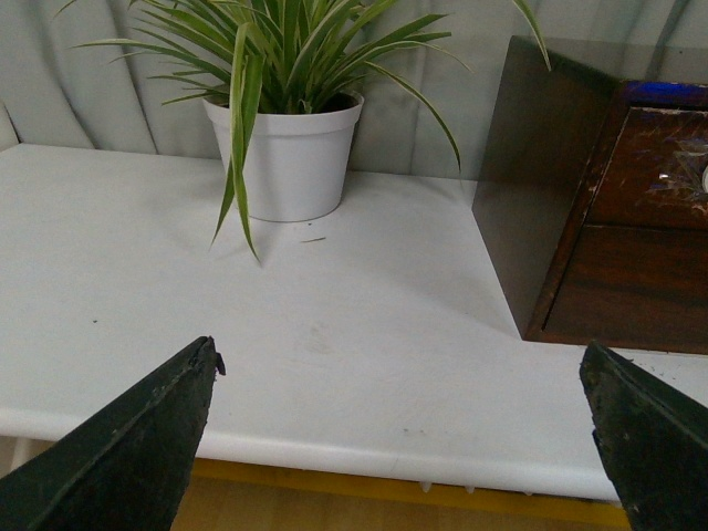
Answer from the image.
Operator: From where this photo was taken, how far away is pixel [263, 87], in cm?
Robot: 46.4cm from the camera.
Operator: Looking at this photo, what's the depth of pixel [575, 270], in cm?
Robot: It's roughly 32.7cm from the lens.
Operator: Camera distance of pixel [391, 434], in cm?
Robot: Somewhere near 29.0cm.
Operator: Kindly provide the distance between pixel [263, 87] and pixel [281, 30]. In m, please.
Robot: roughly 0.058m
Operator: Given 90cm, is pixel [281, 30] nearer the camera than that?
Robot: Yes
